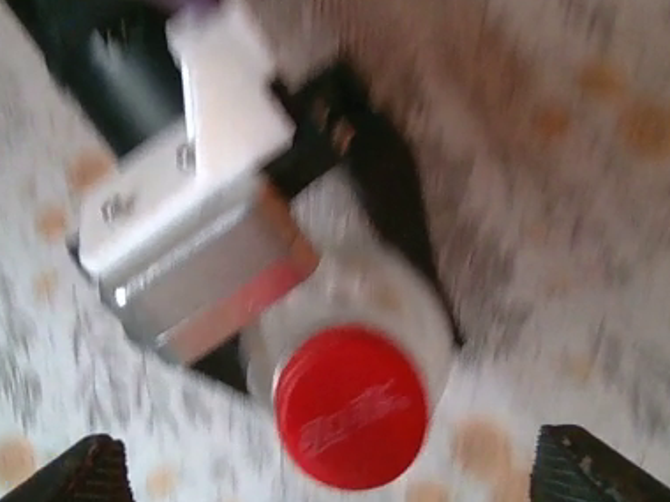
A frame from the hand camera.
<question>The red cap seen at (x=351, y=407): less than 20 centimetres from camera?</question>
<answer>yes</answer>
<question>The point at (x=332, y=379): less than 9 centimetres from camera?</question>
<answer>no</answer>
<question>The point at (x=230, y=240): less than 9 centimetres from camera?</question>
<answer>no</answer>
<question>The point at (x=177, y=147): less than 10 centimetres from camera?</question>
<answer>no</answer>
